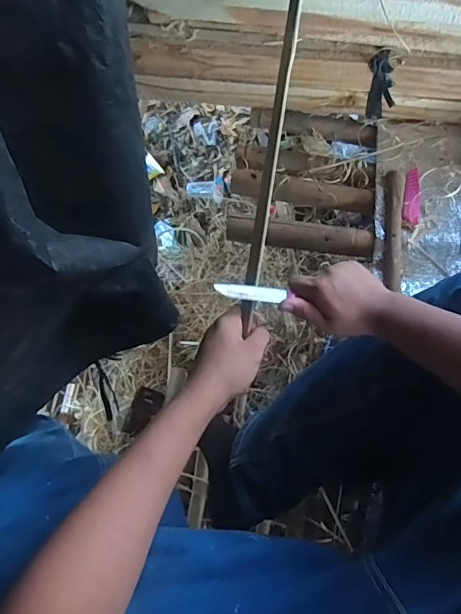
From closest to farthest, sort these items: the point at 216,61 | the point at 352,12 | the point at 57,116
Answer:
the point at 57,116 < the point at 352,12 < the point at 216,61

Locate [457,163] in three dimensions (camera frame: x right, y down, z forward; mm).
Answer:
(370, -235, 675)

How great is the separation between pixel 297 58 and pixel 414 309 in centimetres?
43.6

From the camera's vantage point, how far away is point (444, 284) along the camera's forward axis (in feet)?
1.649

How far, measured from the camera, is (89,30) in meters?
0.405

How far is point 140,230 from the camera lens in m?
0.582

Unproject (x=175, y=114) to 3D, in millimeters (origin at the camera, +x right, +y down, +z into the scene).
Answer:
(-157, -584, 1350)

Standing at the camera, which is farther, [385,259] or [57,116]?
[385,259]

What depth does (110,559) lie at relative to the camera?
1.144ft

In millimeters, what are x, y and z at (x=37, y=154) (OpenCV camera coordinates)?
(-188, -154, 466)

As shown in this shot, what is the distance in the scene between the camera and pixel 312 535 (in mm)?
938

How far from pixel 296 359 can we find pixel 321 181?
1.447 feet

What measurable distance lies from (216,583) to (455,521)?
8.78 inches

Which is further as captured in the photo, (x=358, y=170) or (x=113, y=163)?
(x=358, y=170)

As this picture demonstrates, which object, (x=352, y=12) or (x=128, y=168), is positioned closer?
(x=128, y=168)

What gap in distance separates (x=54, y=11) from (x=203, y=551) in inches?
19.77

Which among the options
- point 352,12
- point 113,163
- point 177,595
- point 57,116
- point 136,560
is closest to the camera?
point 136,560

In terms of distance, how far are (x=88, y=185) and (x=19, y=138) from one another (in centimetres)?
7.6

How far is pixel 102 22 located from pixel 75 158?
0.133 metres

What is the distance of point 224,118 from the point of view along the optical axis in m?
1.338

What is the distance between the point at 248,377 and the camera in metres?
0.465

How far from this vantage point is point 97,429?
39.70 inches

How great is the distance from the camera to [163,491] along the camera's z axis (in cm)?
39.7
